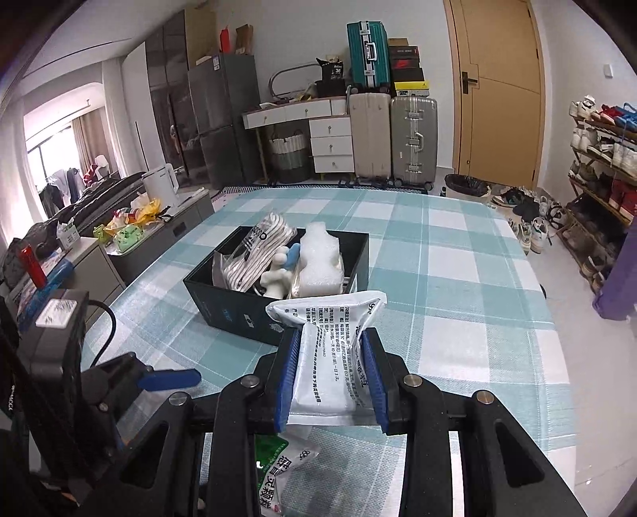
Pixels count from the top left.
1. distance from camera to point [234, 343] in centimeters? A rough figure will do.
26 cm.
2. If I'm looking through this camera, how far away is point [222, 186] in centimeters? A rough figure will do.
237 cm.
3. Can you tell if point [432, 108] is closer to the camera than point [483, 241]? (Y/N)
N.
4. Of point [226, 360] and point [399, 80], which is a longer way from the camera?
Point [399, 80].
5. Where along the depth axis is point [343, 117], counting from the camera in centimeters? A rough figure will do.
169 cm.
6. From point [234, 343], how far is point [432, 108] in centimeters? A rough figure will do.
199 cm.
